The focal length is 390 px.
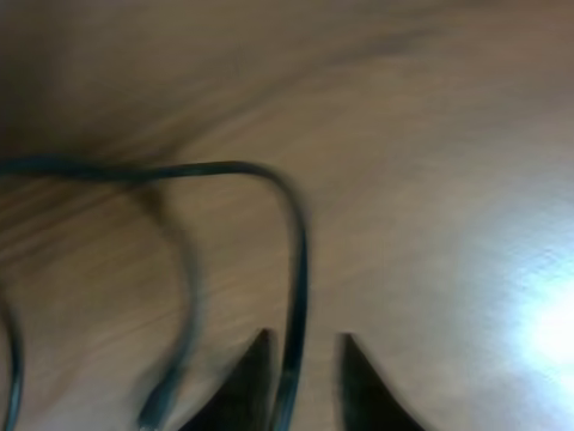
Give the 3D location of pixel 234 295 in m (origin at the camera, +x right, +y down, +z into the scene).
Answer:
(-0.029, 0.045, 0.223)

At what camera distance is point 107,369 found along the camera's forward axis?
0.236m

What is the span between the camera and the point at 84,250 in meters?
0.231

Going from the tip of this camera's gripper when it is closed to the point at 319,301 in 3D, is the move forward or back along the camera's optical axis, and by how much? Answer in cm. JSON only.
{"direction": "forward", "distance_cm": 12.3}

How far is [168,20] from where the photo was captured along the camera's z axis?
0.213 meters

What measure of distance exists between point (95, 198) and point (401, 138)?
175 millimetres

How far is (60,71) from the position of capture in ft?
0.729

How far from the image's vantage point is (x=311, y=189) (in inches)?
8.38

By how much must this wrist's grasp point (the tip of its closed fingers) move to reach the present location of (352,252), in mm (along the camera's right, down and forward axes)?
(31, -14, 119)

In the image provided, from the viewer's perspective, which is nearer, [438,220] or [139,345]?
[438,220]

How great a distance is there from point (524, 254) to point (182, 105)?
0.204 m

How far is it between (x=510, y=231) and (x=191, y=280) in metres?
0.179

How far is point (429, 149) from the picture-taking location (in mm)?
204

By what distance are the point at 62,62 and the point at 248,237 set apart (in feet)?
0.466

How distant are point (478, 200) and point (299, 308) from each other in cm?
11.5

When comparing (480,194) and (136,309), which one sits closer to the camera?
(480,194)

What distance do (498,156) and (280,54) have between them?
12.9 cm

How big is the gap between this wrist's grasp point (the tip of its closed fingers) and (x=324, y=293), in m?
0.124

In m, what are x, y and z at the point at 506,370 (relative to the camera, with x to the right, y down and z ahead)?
(0.123, 0.087, 0.210)

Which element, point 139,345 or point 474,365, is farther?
point 139,345

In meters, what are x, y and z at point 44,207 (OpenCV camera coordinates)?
(-0.140, -0.005, 0.231)

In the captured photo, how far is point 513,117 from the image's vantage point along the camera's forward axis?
0.648 ft

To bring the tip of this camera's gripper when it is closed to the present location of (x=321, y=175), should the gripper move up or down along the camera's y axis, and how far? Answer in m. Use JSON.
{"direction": "up", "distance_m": 0.056}

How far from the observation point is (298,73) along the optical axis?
20.8cm

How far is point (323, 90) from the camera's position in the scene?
0.207m
